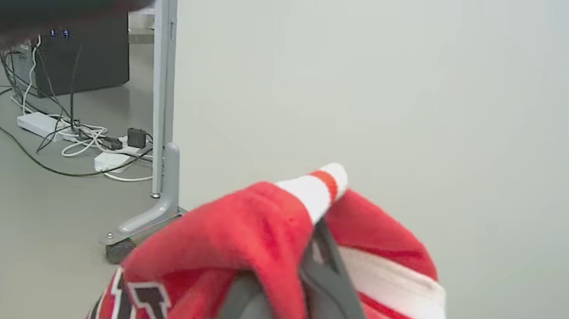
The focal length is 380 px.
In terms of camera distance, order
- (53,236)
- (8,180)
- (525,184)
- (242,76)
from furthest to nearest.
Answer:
(8,180)
(53,236)
(242,76)
(525,184)

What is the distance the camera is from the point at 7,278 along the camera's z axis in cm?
77.2

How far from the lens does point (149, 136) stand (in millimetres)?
1465

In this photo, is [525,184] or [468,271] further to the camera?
[468,271]

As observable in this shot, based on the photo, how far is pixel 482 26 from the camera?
1.726 feet

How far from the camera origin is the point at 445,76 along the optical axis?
56.7cm

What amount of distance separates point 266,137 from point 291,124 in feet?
0.22

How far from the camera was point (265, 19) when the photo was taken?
70.9 cm

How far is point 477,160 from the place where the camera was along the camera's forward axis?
568 mm

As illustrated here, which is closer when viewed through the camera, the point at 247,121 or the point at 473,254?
the point at 473,254

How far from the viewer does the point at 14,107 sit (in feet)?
5.23

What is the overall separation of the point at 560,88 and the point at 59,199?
1.15 metres

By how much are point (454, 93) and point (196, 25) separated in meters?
0.51

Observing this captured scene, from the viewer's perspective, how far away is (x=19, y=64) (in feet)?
5.53

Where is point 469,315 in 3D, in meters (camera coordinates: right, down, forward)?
(0.322, 0.272, 0.630)

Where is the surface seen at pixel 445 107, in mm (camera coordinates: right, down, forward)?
(242, -78, 577)

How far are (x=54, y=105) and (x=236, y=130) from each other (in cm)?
124.0

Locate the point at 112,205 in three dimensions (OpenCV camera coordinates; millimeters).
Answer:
(-482, 129, 1074)

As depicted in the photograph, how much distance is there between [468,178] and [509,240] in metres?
0.12

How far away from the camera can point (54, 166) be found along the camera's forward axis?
47.64 inches

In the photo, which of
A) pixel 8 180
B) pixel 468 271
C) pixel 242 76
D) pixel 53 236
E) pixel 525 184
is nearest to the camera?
pixel 525 184

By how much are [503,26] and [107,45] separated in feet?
6.52

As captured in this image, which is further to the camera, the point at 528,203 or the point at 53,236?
the point at 53,236
